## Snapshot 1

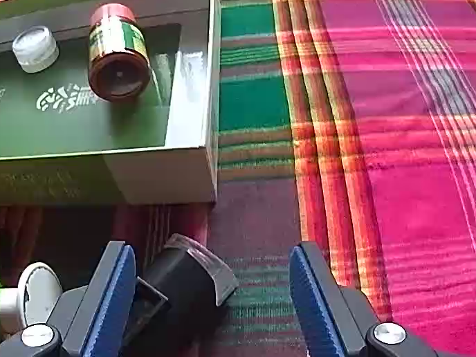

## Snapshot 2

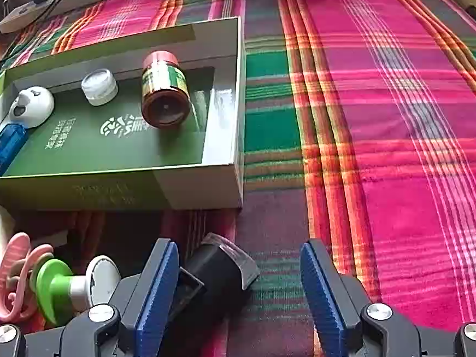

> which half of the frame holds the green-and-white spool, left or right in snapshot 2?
Left
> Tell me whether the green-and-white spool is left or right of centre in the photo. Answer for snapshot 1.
Left
